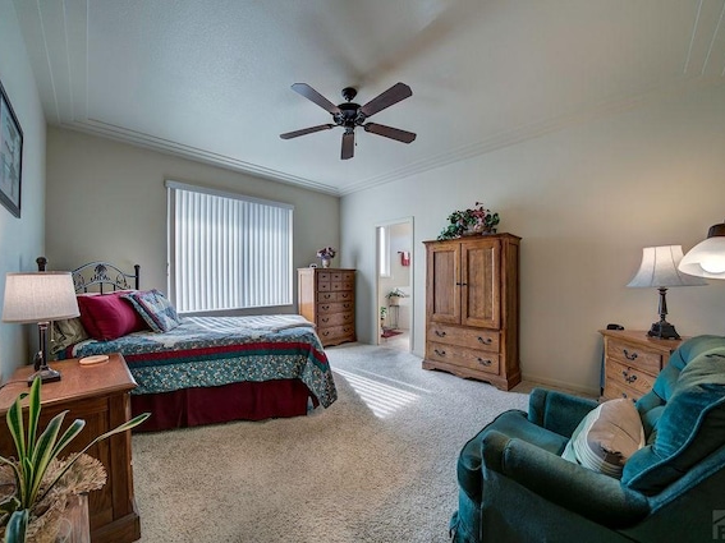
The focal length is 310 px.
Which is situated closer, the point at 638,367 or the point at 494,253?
the point at 638,367

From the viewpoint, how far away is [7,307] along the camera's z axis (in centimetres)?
135

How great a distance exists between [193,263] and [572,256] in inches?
182

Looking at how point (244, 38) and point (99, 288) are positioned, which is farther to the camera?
point (99, 288)

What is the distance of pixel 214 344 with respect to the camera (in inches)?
101

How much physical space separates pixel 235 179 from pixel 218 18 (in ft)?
9.34

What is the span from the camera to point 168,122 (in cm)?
320

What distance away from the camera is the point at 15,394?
1351 mm

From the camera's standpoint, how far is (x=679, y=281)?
2.31 metres

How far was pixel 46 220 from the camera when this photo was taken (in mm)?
3070

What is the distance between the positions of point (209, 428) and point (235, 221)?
118 inches

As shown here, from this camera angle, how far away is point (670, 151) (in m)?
2.84

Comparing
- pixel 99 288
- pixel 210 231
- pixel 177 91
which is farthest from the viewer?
pixel 210 231

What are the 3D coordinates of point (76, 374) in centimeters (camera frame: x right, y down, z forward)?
(-155, 56, 160)

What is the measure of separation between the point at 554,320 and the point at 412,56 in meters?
3.00

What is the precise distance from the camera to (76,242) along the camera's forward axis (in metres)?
3.24

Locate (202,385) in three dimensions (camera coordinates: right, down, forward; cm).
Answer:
(-135, 95, 252)

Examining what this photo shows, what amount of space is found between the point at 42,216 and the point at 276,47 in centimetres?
287

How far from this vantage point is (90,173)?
3321 millimetres

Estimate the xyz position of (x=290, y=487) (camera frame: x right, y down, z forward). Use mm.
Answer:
(-436, 1300, 1829)

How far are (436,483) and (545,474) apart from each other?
1046 mm

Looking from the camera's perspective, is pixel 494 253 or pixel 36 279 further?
pixel 494 253

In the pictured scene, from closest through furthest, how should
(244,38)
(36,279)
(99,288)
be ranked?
(36,279) → (244,38) → (99,288)
